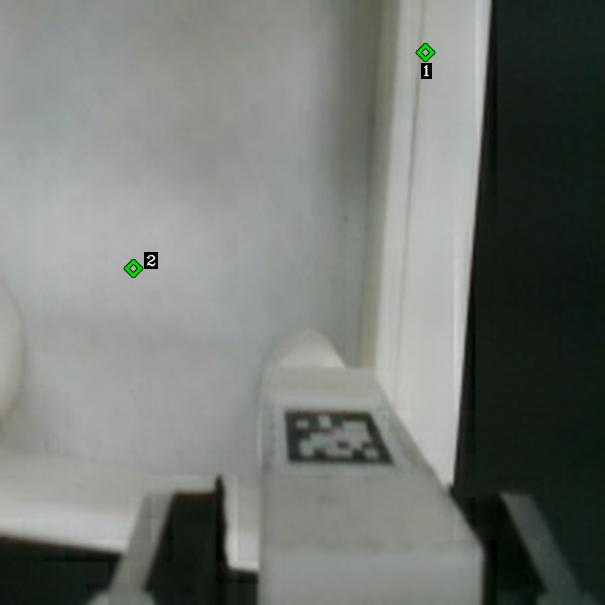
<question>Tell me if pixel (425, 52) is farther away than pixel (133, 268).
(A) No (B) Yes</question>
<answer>A</answer>
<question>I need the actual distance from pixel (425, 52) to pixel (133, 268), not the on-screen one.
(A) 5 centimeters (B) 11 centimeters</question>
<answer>B</answer>
